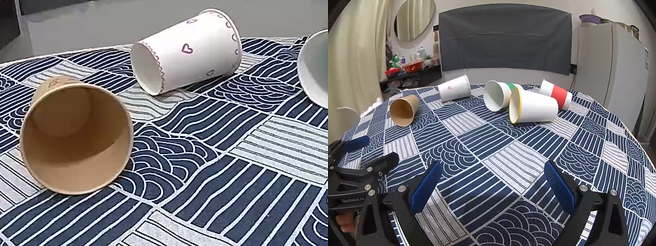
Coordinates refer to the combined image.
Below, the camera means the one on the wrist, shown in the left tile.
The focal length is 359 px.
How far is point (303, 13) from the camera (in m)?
1.014
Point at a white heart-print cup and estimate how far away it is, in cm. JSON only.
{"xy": [186, 59], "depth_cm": 30.9}
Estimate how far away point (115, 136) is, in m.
0.235
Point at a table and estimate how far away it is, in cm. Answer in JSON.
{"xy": [201, 237], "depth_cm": 18.8}
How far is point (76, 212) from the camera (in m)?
0.204
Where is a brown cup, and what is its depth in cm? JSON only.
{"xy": [76, 142], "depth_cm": 25.4}
